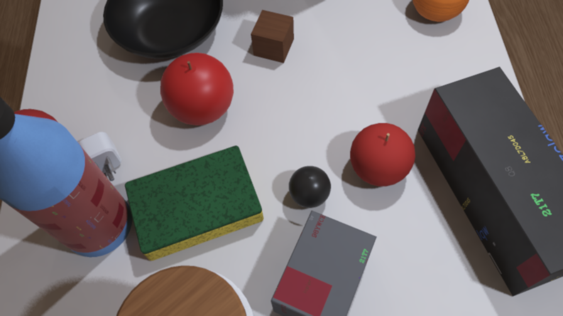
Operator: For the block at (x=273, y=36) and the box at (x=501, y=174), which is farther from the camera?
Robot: The block lies farther out.
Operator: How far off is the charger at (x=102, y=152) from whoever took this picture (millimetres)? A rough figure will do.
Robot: 479 mm.
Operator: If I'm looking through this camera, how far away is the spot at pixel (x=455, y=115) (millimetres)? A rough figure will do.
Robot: The depth is 436 mm.
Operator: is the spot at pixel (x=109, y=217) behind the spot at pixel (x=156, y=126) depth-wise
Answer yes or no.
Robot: no
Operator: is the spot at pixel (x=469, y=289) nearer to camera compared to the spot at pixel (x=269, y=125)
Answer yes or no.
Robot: yes
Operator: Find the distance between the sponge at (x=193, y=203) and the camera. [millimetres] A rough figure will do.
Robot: 459 mm, roughly.
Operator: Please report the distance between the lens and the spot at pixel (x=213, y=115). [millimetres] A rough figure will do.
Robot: Approximately 496 mm.
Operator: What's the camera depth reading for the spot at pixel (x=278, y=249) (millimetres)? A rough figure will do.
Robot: The camera is 465 mm from the spot at pixel (x=278, y=249).
